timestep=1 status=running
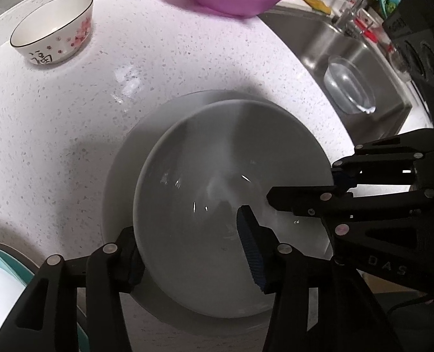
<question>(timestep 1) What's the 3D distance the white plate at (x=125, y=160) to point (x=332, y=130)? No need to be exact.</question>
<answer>27 centimetres</answer>
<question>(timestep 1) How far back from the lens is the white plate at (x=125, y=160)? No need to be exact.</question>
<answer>11 centimetres</answer>
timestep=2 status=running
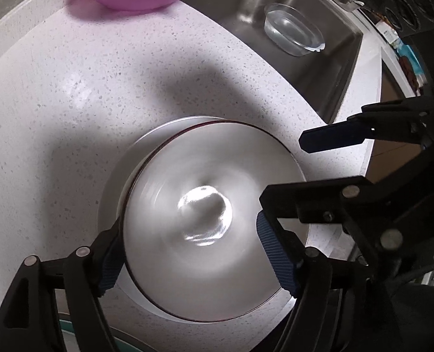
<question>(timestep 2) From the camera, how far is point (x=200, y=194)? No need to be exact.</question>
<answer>16 centimetres</answer>
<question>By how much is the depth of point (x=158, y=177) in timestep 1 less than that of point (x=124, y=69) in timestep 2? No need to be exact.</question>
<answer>9 centimetres</answer>
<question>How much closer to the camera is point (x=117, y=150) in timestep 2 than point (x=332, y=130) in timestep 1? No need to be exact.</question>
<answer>6 centimetres</answer>
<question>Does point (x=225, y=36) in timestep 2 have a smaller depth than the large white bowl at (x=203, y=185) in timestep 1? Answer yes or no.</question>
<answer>no</answer>
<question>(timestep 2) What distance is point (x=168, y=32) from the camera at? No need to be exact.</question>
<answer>22 centimetres</answer>
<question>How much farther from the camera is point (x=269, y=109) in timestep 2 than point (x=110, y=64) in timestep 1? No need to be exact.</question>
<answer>6 centimetres</answer>
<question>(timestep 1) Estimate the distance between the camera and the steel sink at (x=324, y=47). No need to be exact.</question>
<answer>54 centimetres</answer>
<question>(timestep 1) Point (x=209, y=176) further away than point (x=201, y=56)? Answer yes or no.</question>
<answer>no</answer>
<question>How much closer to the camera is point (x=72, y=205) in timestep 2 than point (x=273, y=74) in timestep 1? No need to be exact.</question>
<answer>8 centimetres</answer>
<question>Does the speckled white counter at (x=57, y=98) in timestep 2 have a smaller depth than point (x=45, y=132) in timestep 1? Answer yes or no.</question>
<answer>no</answer>
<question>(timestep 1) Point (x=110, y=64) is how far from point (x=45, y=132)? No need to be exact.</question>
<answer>11 centimetres</answer>
